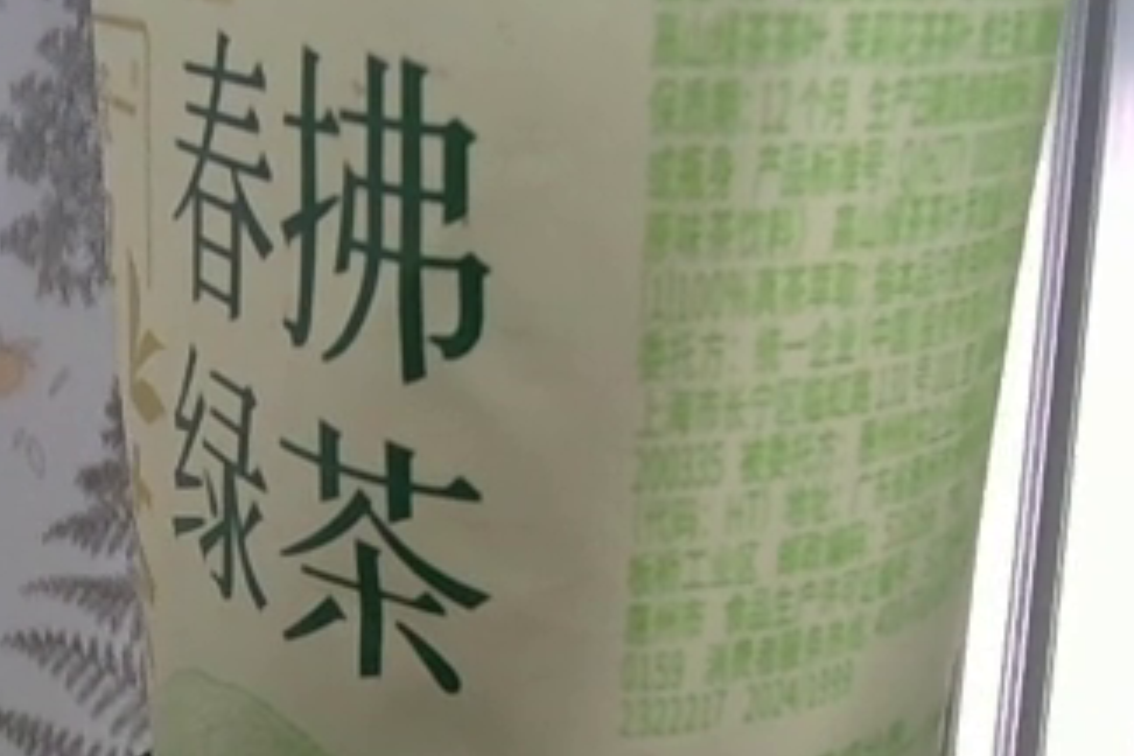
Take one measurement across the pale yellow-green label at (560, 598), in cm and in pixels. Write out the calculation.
Real span ≈ 5.0 cm
Opposite edges: (148, 598), (967, 598)
Span in the image = 967 − 148 = 819 px
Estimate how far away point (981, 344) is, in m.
0.073
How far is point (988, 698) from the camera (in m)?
0.291
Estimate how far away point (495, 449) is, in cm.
6.5
